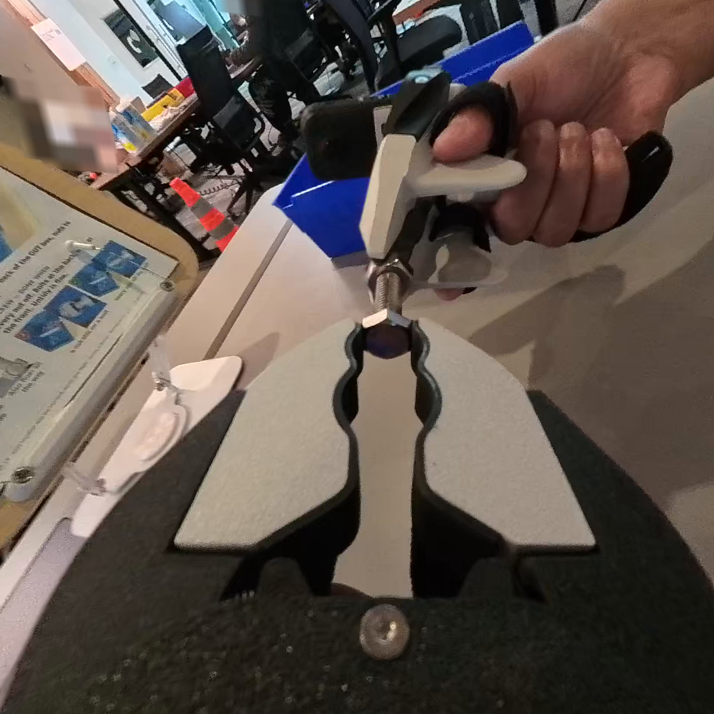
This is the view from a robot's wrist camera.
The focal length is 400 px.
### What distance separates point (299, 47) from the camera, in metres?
3.301 metres

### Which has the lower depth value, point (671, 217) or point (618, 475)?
point (618, 475)

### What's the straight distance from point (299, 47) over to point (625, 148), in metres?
3.979 metres

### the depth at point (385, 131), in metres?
0.163 metres

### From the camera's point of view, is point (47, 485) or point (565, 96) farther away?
point (47, 485)

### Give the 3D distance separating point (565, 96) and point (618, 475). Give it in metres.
0.200 metres

